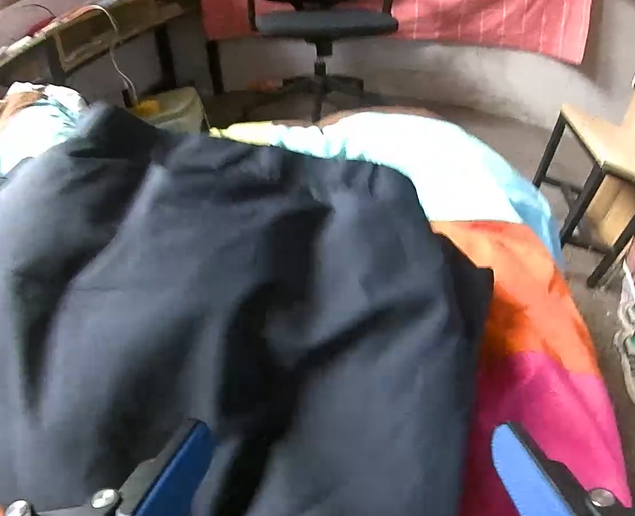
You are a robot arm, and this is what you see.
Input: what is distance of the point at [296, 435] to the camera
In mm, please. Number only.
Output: 113
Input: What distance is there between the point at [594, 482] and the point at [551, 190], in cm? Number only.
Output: 134.6
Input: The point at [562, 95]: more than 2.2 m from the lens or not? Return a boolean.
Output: false
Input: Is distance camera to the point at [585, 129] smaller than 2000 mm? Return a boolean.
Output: true
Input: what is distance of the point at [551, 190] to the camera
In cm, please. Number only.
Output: 118.9
